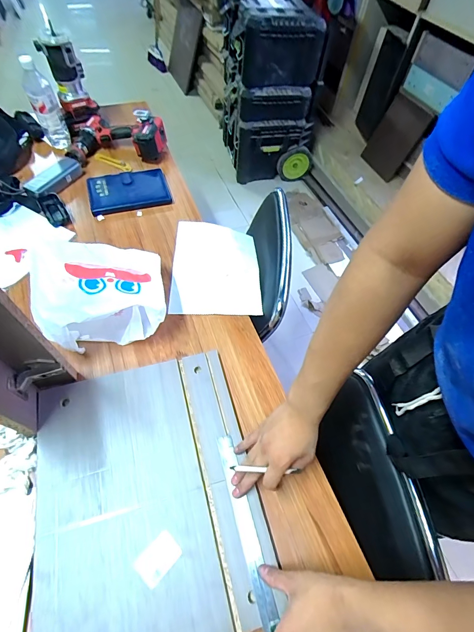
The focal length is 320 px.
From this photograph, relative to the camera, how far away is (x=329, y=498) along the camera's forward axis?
531 millimetres

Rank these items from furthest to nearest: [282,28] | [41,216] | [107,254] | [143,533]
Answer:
[282,28] > [41,216] > [107,254] > [143,533]

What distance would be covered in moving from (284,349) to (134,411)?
1.00 metres

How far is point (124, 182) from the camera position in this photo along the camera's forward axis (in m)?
0.89

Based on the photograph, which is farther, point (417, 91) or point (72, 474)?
point (417, 91)

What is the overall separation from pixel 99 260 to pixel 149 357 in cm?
21.6

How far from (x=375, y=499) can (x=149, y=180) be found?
35.93 inches

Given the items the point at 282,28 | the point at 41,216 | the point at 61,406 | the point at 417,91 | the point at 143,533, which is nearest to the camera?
the point at 143,533

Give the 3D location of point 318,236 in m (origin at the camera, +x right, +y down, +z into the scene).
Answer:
(0.464, -0.450, 1.820)

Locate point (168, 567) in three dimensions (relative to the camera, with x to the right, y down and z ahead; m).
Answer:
(-0.099, 0.359, 0.459)

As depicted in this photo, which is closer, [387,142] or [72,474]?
[72,474]

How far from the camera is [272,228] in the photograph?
0.85 metres

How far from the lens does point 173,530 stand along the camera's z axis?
1.583 ft

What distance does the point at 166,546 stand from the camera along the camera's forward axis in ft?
1.55

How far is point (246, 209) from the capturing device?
1.99 m

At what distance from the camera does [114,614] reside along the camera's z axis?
0.43 m

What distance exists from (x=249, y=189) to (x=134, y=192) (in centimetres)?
128.5

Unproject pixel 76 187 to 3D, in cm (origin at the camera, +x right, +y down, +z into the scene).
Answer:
(-44.3, -35.4, 88.3)

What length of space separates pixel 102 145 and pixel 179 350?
2.364 feet

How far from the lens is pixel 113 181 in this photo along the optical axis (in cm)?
88.1

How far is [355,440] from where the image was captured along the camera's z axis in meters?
0.59

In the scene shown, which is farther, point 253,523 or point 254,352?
point 254,352

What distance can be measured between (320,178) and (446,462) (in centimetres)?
201.3
